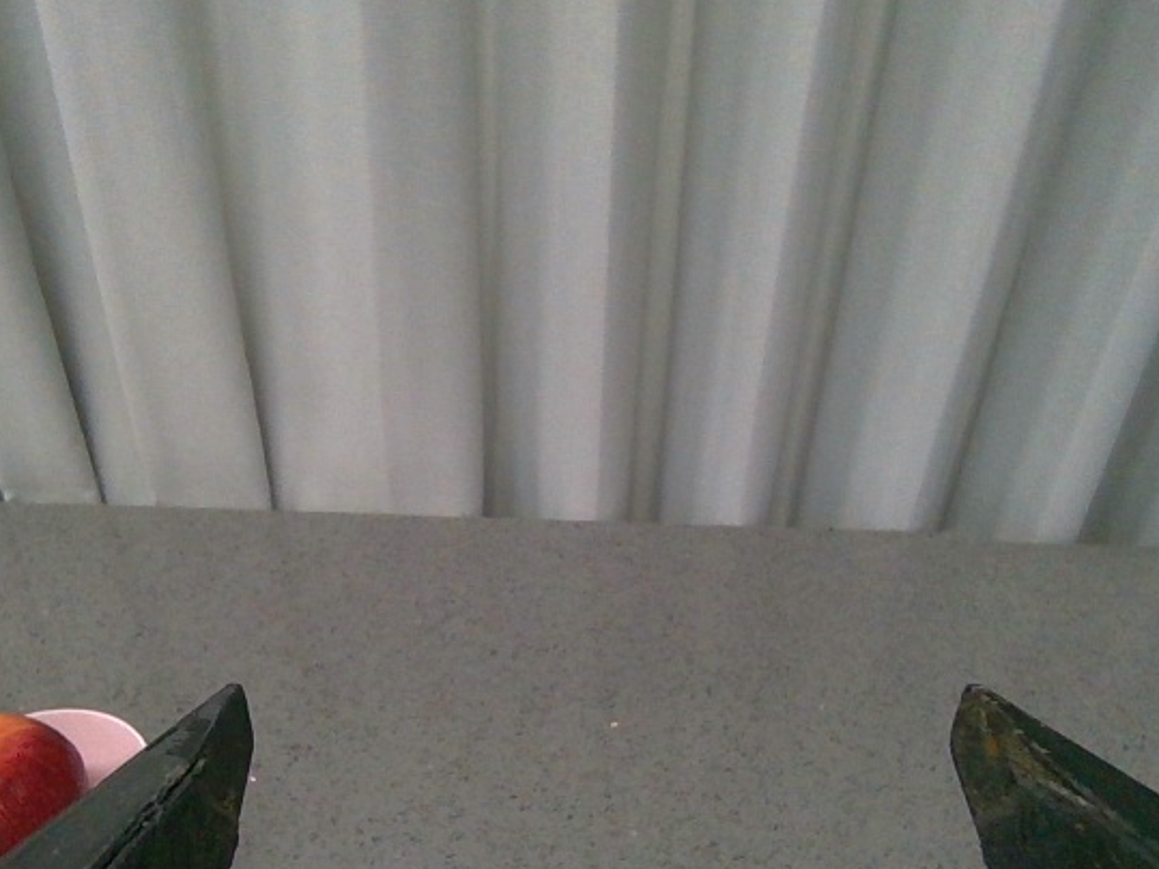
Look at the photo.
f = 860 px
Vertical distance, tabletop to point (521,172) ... 26.7 centimeters
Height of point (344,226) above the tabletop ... 23.6 centimeters
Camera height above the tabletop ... 36.0 centimeters
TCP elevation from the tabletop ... 29.0 centimeters
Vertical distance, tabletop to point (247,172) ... 26.8 centimeters
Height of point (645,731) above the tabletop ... 0.0 centimeters
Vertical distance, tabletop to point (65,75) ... 33.0 centimeters
